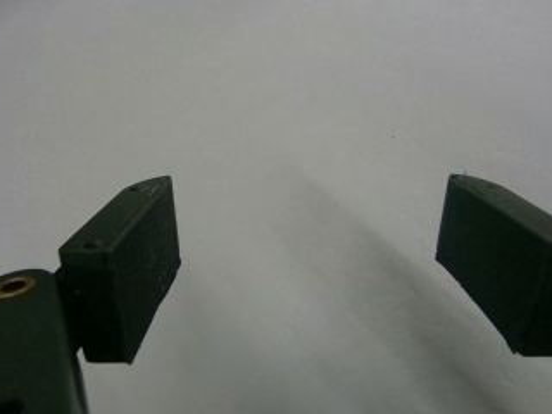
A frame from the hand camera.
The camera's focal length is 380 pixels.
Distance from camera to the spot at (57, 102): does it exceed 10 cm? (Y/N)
Y.

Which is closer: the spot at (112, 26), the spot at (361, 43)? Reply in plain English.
That would be the spot at (361, 43).

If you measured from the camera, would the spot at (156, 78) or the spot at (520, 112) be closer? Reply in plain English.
The spot at (520, 112) is closer.

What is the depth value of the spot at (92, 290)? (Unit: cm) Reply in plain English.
6.9 cm, roughly.

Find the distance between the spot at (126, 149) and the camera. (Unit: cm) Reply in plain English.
The depth is 19.7 cm.

